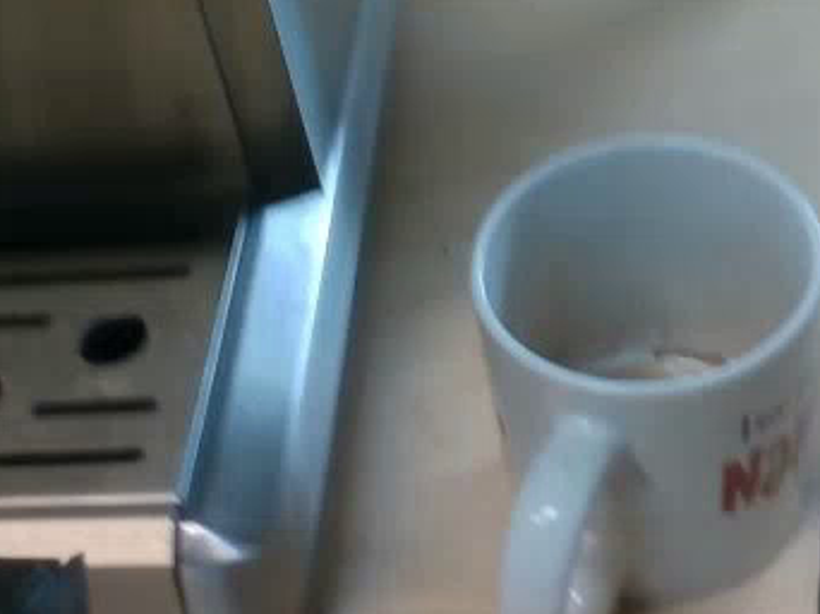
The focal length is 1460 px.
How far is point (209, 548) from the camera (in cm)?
34.8
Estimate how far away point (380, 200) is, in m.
0.49
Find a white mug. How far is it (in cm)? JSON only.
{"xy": [648, 274], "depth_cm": 39.0}
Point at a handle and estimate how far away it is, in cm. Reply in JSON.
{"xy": [569, 550], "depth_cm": 30.7}
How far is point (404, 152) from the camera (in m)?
0.51
